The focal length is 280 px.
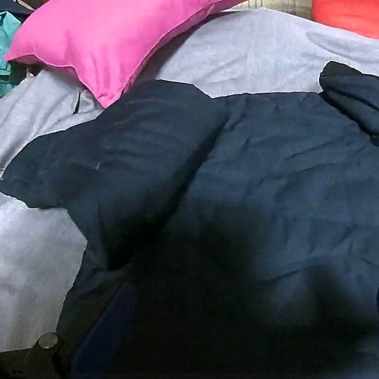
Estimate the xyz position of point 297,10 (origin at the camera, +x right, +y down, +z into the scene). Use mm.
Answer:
(296, -557, 699)

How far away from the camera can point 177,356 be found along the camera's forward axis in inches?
5.74

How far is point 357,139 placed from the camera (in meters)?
0.212

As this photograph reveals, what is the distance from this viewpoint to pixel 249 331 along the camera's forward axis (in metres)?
0.146

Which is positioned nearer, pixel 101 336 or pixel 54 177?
pixel 101 336

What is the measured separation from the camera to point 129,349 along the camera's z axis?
0.156 meters

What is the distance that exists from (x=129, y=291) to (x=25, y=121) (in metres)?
0.499

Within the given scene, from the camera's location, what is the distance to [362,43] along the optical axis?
40.7cm

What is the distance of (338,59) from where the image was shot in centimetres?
37.8

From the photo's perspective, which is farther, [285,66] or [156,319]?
[285,66]

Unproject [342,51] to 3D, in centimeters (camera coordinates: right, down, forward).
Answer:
(24.8, -24.5, 39.5)

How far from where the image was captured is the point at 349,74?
9.24 inches

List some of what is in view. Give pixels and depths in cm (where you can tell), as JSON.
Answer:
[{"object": "pink pillow", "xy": [117, 16], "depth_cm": 37.4}, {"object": "navy padded jacket", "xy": [301, 205]}]

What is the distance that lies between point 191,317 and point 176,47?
0.433 meters

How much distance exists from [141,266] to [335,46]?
1.529 ft

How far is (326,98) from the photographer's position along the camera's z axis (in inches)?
9.70

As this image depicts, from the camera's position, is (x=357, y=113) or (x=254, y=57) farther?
(x=254, y=57)

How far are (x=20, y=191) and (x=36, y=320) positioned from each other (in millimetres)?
165
